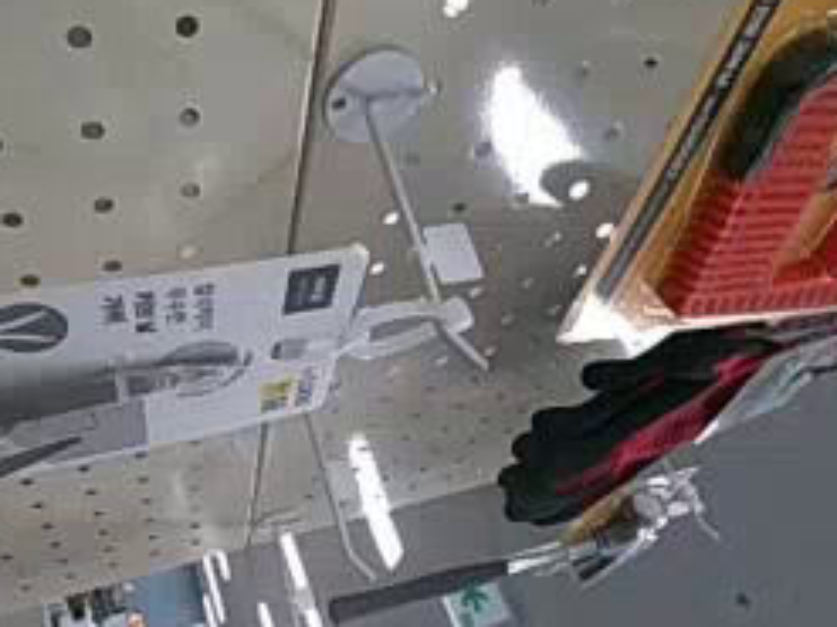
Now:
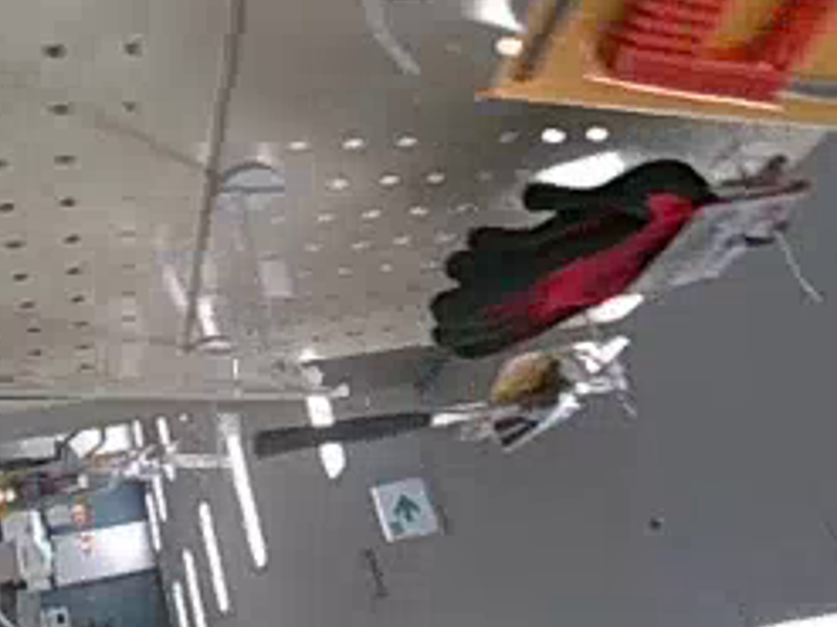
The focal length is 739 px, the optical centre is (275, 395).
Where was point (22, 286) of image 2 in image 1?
[93, 499]
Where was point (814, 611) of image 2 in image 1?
out of view
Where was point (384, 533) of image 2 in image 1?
[453, 626]
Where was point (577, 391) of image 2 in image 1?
[655, 525]
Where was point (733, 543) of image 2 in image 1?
[833, 616]
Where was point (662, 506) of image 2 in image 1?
[747, 580]
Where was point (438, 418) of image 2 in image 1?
[514, 565]
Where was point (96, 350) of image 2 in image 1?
[165, 539]
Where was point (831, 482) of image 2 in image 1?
out of view
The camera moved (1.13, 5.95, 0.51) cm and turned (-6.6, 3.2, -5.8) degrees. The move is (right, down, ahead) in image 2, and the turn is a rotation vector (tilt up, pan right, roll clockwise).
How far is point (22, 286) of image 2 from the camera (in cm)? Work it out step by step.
Match in image 1: (93, 499)
Lens distortion: small
Without the rotation = (93, 499) rotated by (6.6, -3.2, 5.8) degrees = (45, 393)
Disparity in y = 393 - 286 = 107 px
Pixels from centre = 393 - 395 = -2 px
Depth = (focal length · move down - pixels from centre · move ahead) / disparity = (739 · 5.95 - (-2) · 0.51) / 107 = (4397.05 - (-1.02)) / 107 = 4398.07 / 107 = 41.1 cm
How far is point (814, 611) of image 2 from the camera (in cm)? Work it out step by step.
Match in image 1: out of view, so can't triangulate
Depth by eye ≈ 141.6 cm
